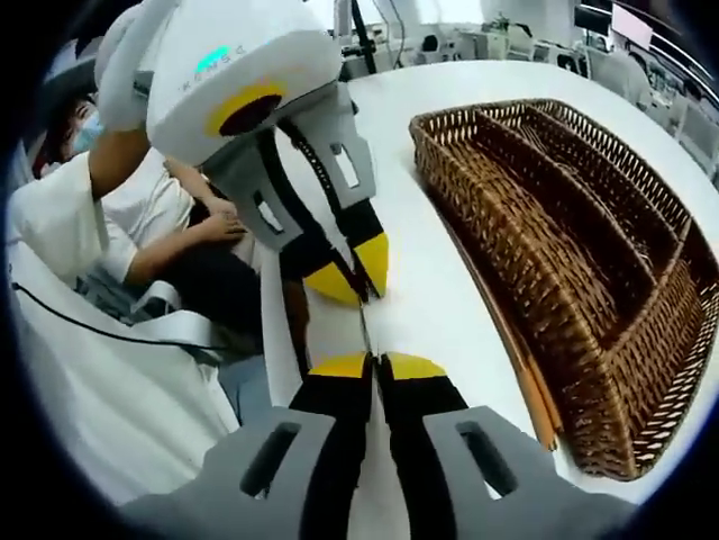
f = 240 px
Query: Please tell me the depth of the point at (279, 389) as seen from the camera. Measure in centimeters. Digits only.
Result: 14
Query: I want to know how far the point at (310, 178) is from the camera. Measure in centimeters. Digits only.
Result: 29
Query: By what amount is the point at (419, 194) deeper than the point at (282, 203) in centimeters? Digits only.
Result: 12
